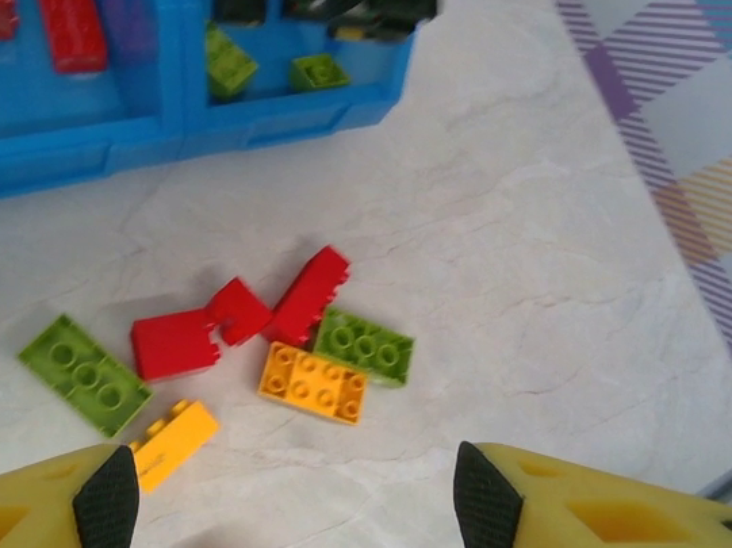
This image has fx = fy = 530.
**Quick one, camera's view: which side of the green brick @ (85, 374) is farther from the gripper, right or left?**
left

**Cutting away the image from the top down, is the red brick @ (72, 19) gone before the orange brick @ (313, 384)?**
yes

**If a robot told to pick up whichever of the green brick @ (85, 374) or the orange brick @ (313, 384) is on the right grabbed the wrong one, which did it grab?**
the green brick

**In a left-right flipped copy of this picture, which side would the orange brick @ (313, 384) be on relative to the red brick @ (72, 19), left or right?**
left

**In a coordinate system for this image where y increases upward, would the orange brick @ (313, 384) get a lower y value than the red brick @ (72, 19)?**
yes

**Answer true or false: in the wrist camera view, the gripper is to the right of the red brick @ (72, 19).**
true

